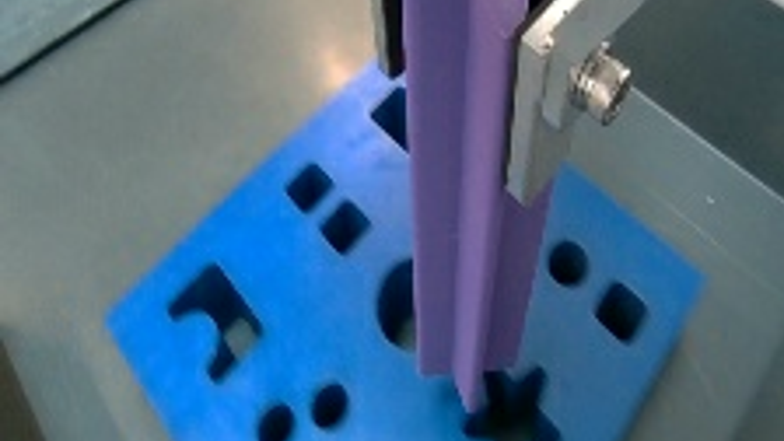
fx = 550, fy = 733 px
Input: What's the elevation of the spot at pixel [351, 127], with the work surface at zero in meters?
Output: 0.049
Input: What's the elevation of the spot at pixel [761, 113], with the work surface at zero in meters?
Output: 0.033
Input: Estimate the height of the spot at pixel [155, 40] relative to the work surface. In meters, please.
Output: 0.000
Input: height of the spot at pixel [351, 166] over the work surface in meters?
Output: 0.049
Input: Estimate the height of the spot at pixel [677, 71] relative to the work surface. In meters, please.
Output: 0.025
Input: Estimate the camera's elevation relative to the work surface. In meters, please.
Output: 0.299
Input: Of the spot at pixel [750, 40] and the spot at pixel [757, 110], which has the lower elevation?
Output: spot at pixel [757, 110]
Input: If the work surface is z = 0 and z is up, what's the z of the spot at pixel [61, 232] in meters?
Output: 0.000
